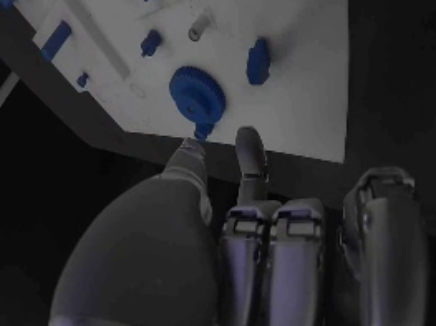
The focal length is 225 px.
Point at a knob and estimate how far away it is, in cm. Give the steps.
Pixel: (196, 95)
Opposite edges: (181, 111), (219, 85)
Size in pixels = sqrt((219 - 181)^2 + (111 - 85)^2) = 46 px
Physical size: about 4.6 cm
Depth = focal length * physical size / size in pixels = 225 * 4.6 / 46 = 22.5 cm
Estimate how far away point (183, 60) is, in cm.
20.2
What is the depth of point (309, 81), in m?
0.15
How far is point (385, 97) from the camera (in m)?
0.13
